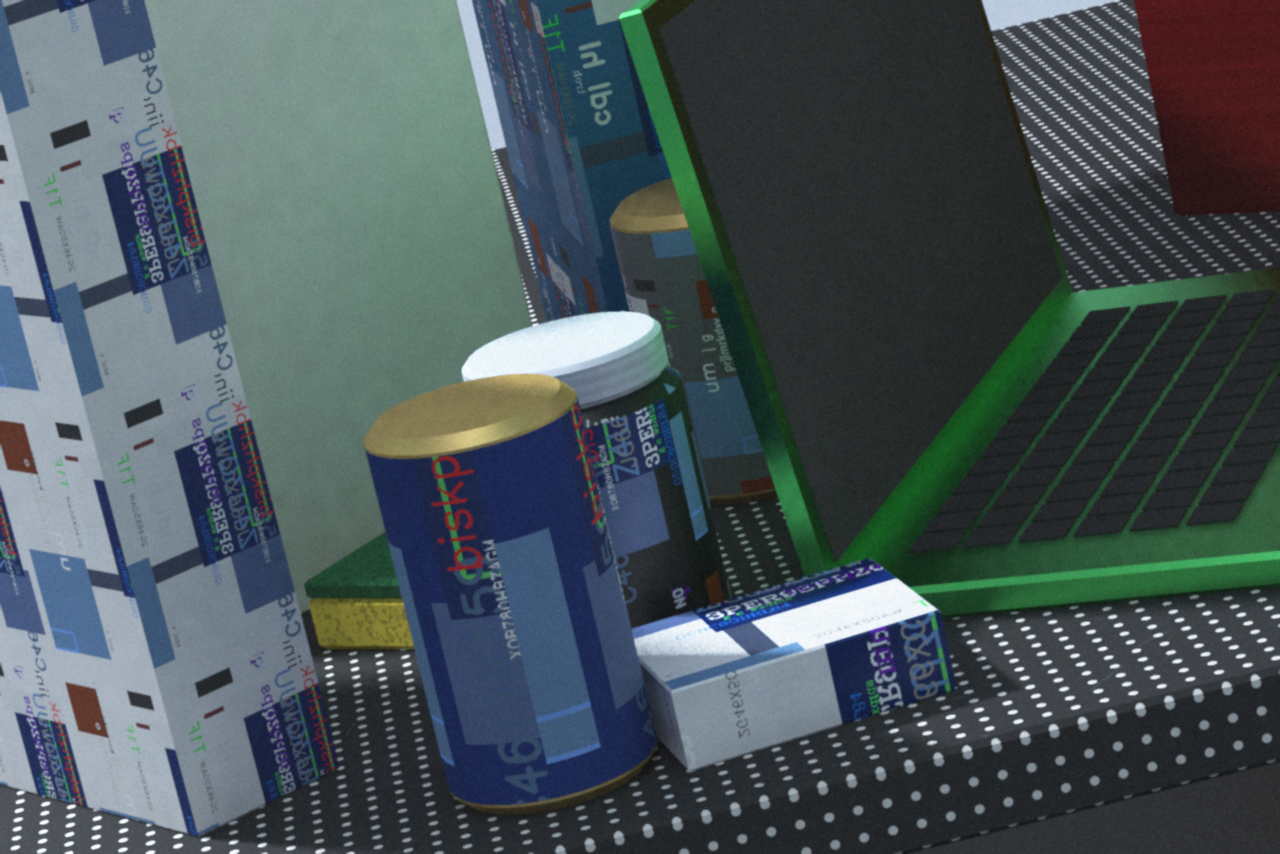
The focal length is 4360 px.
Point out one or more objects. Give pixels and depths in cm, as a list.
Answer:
- box (790,662): 132.6 cm

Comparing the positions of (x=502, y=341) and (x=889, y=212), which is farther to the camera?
(x=889, y=212)

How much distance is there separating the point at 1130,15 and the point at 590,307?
632 millimetres

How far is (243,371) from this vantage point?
154.7 cm

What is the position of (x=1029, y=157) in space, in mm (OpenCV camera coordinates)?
(152, -105, 1698)

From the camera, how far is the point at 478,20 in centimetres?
181.0

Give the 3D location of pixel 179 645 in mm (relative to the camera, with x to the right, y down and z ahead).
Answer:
(-143, 68, 1355)

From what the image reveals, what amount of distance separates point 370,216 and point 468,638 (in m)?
0.298

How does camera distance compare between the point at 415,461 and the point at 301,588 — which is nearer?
the point at 415,461

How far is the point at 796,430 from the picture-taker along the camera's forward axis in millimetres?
1415

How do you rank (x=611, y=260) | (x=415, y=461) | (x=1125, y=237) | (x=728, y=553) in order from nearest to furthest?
(x=415, y=461), (x=728, y=553), (x=611, y=260), (x=1125, y=237)

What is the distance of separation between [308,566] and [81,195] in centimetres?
28.1

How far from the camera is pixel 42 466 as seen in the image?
1.360 meters

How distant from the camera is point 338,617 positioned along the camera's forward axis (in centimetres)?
151.2

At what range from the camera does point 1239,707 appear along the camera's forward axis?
4.271 ft

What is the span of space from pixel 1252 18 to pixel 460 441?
0.606 m

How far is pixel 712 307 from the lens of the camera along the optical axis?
5.097ft

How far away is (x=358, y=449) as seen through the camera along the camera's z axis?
1.573m
